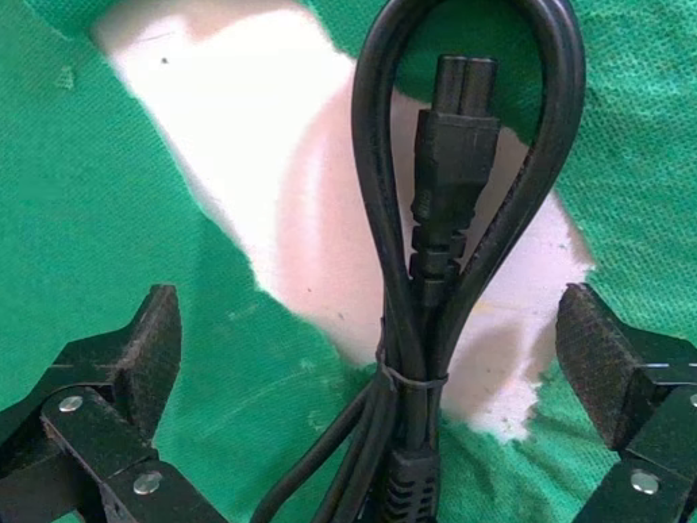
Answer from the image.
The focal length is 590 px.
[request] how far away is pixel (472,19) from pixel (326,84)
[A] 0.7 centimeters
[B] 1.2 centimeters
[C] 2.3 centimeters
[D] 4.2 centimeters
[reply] D
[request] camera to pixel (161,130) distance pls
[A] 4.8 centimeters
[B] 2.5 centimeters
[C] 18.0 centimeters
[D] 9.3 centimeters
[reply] C
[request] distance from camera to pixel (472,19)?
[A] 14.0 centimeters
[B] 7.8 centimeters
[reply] A
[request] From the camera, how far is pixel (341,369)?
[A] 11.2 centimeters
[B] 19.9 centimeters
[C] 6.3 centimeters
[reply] B
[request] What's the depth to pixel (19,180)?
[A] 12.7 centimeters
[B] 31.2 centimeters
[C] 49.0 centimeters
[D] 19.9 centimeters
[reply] D
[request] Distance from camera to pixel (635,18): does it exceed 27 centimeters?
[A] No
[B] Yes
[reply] A
